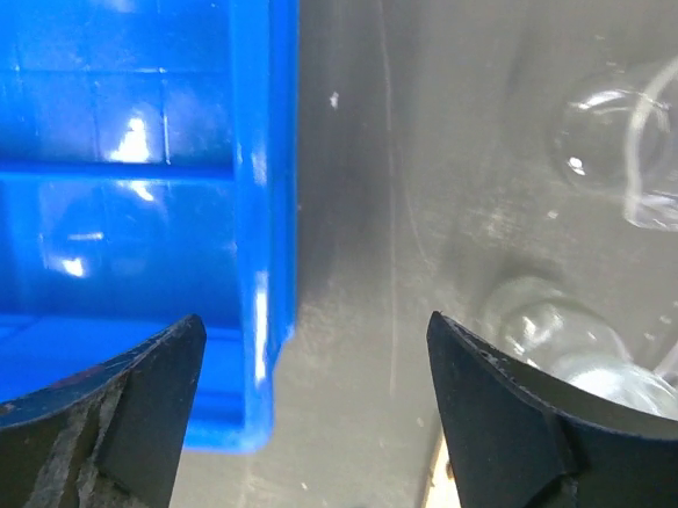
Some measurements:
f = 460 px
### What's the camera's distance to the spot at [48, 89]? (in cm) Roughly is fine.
The depth of the spot at [48, 89] is 21 centimeters.

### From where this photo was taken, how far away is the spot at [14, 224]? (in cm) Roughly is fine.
From the lens, the spot at [14, 224] is about 22 centimeters away.

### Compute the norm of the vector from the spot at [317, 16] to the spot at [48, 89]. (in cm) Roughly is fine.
The spot at [317, 16] and the spot at [48, 89] sit about 13 centimeters from each other.

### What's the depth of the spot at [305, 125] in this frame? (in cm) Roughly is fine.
The estimated depth of the spot at [305, 125] from the camera is 21 centimeters.

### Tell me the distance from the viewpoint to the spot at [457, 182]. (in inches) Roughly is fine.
In camera coordinates, the spot at [457, 182] has a depth of 8 inches.

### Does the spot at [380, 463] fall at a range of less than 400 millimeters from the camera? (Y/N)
Y.

